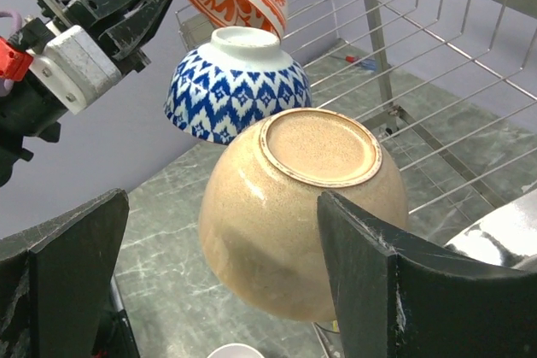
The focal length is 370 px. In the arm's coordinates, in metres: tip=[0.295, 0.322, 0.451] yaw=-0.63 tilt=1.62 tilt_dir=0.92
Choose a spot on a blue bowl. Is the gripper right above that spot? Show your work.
Blue bowl: at (241, 82)
Spot straight below the gripper: (242, 226)
Gap right in the image ~ -0.001 m
Gap up in the image ~ 0.106 m
Image right, in the arm's axes = (cos(yaw), sin(yaw)) = (cos(-0.63), sin(-0.63)) = (0.808, -0.589)
Image up, in the arm's axes = (-sin(yaw), cos(yaw)) = (0.589, 0.808)
Move = gap right * image right + gap up * image up = -0.001 * (0.808, -0.589) + 0.106 * (0.589, 0.808) = (0.062, 0.086) m
New position = tip + move = (0.295, 0.322) + (0.062, 0.086) = (0.357, 0.408) m
Length of the move = sqrt(0.062**2 + 0.086**2) = 0.106 m
Lined up (within 0.02 m)? 0.106 >= 0.02, so no
